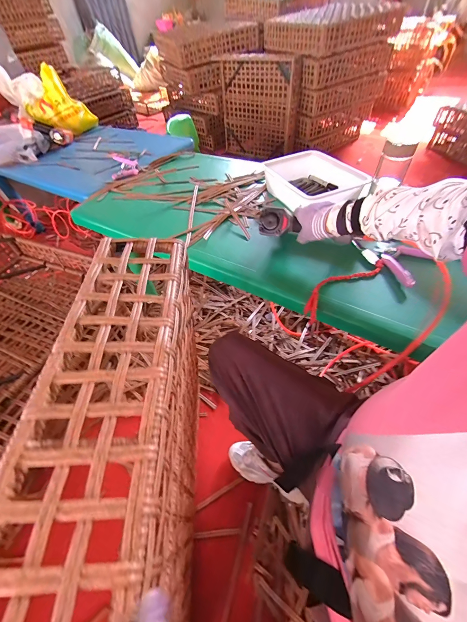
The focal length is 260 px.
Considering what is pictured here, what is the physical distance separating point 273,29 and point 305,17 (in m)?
0.248

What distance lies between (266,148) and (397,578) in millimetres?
2416

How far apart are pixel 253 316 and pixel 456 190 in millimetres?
833

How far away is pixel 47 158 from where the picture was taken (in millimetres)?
1186

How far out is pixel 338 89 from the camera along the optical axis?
1.634 m

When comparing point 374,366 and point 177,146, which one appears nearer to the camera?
point 374,366

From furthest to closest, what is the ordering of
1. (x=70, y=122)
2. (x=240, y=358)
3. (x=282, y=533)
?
(x=70, y=122) > (x=282, y=533) > (x=240, y=358)

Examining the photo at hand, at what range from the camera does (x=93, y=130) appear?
1377 mm

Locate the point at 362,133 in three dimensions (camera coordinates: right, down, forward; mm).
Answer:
(1055, -1451, 2105)

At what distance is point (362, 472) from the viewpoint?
8.95 inches

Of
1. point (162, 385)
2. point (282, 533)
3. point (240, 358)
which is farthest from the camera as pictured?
point (282, 533)

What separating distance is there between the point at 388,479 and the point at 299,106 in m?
2.126

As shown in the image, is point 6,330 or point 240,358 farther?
point 6,330

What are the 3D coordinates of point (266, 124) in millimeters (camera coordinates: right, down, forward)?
(252, -1405, 1943)

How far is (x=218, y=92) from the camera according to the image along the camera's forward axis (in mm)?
1954

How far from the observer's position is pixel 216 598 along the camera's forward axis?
0.595 m

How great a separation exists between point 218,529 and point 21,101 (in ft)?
6.540

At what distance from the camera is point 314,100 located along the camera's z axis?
5.457 ft

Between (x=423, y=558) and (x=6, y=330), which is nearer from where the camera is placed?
(x=423, y=558)

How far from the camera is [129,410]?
0.818ft

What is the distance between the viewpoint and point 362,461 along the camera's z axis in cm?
23.2

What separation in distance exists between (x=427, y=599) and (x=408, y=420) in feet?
0.347

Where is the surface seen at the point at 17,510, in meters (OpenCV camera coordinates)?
(-0.164, 0.151, 0.196)
